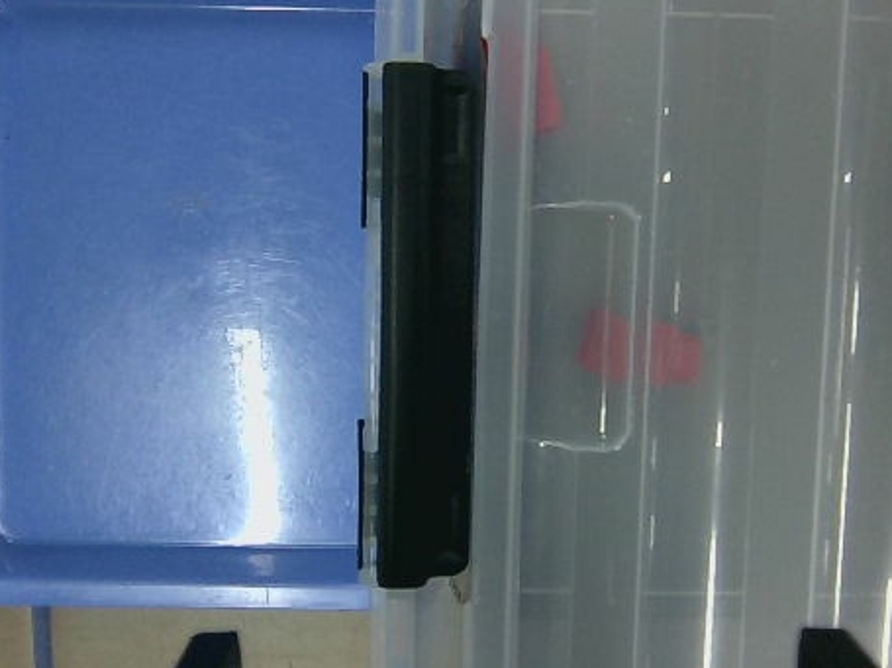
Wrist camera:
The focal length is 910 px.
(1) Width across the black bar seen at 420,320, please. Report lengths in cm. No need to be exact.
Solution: The black bar seen at 420,320: about 3 cm.
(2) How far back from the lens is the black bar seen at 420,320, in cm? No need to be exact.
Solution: It's about 31 cm away.
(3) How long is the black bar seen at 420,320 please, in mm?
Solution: 178 mm, roughly.
